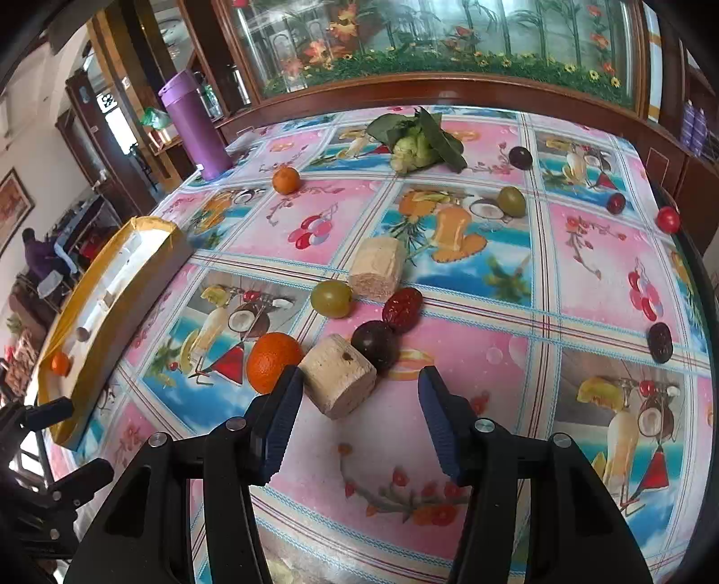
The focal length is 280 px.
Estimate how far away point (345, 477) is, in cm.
11.6
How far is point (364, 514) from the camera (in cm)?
10.2
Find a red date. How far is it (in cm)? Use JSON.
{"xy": [402, 304], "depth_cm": 15.0}
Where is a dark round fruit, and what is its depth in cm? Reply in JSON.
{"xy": [375, 341], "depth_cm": 13.4}
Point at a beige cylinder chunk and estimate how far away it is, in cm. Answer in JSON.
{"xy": [339, 375], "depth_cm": 11.3}
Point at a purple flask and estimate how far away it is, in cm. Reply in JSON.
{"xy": [196, 128], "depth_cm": 34.2}
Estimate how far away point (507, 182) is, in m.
0.225
